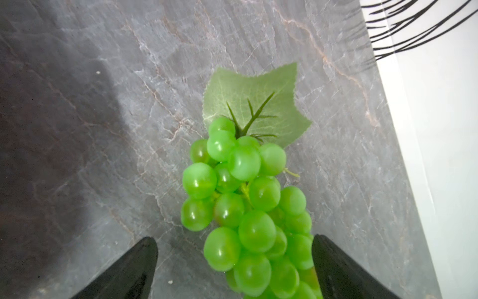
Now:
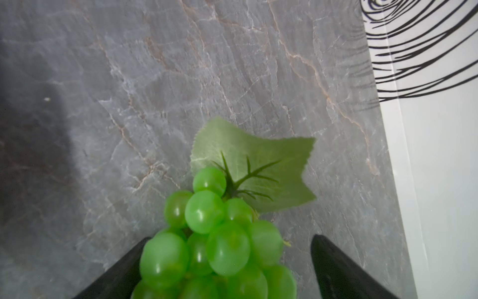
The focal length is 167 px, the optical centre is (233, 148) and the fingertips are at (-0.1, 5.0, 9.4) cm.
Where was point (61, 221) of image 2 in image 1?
[121, 163]
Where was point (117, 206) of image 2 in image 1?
[159, 153]
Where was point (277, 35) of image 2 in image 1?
[271, 3]
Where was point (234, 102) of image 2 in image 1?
[240, 66]
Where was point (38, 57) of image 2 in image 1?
[87, 40]
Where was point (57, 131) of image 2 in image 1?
[108, 96]
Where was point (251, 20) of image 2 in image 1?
out of view
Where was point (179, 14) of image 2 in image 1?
out of view
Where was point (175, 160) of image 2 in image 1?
[198, 117]
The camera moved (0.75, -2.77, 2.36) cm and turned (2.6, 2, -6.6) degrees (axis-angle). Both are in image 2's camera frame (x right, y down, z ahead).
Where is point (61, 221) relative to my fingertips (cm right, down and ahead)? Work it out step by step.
Same point in image 1: (121, 163)
Lens distortion: small
With the camera's turn undone = (121, 163) rotated by (-2.6, -2, 6.6) degrees = (110, 157)
Parallax in y = 157 - 221 = -64 px
Pixels from centre = 157 - 148 = 9 px
Depth = (focal length * move down - pixels from centre * move ahead) / parallax = (167 * (-2.77) - 9 * 2.36) / (-64) = (-462.59 - 21.24) / (-64) = -483.83 / (-64) = 7.6 cm
Right of the camera ≈ -7.8 cm
Down from the camera ≈ 3.1 cm
From the fingertips = (right, down, depth) - fingertips = (-7.8, 3.1, 7.6) - (-0.1, 5.0, 9.4) = (-7.7, -1.9, -1.8) cm
Between the fingers? no
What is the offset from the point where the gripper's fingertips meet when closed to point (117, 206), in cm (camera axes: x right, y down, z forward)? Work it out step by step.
Same point in image 1: (159, 153)
Lens distortion: small
With the camera's turn undone = (159, 153) rotated by (-2.6, -2, 6.6) degrees = (151, 152)
Parallax in y = 152 - 206 = -54 px
Pixels from centre = 152 - 148 = 4 px
Depth = (focal length * move down - pixels from centre * move ahead) / parallax = (167 * (-2.77) - 4 * 2.36) / (-54) = (-462.59 - 9.44) / (-54) = -472.03 / (-54) = 8.7 cm
Right of the camera = (x - centre x) * depth / focal length = (117 - 233) * 8.7 / 167 = -6.0 cm
Down from the camera = (y - centre y) * depth / focal length = (206 - 148) * 8.7 / 167 = 3.0 cm
From the fingertips = (right, down, depth) - fingertips = (-6.0, 3.0, 8.7) - (-0.1, 5.0, 9.4) = (-5.9, -2.0, -0.7) cm
Between the fingers? no
